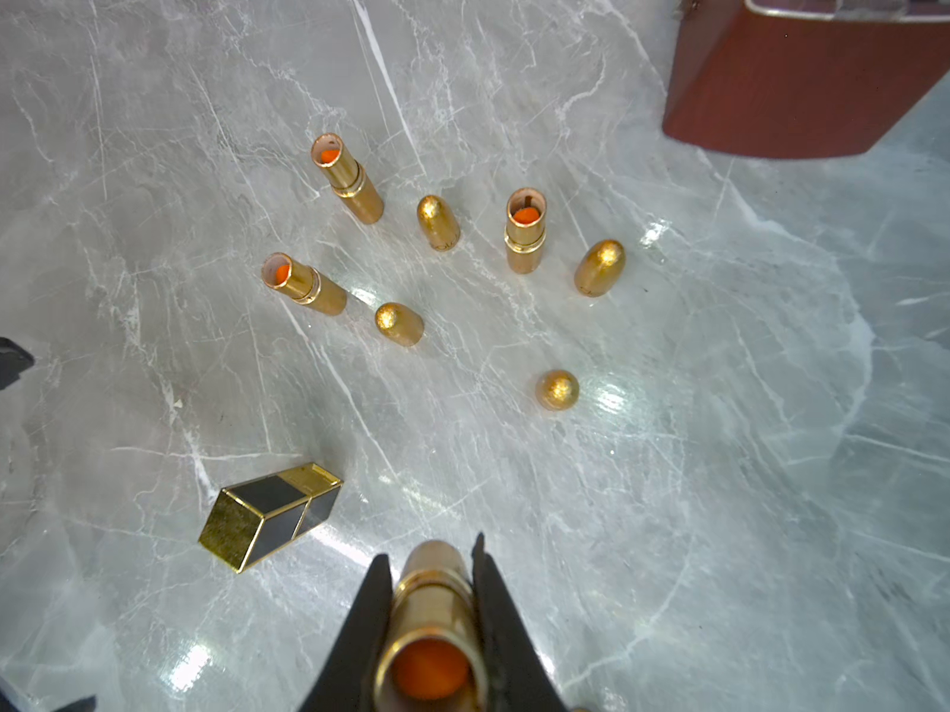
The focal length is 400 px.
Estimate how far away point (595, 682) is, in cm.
19.1
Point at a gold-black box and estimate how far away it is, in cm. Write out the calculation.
Pixel: (265, 510)
Opposite edges: (251, 480), (289, 542)
Size in the image = sqrt((289 - 251)^2 + (542 - 480)^2) = 73 px
Actual size ≈ 3.2 cm
Distance = focal length * actual size / size in the image = 400 * 3.2 / 73 = 17.5 cm
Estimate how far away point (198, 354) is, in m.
0.259
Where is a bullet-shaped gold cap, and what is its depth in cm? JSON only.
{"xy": [602, 265], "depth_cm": 17.9}
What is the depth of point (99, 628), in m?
0.250
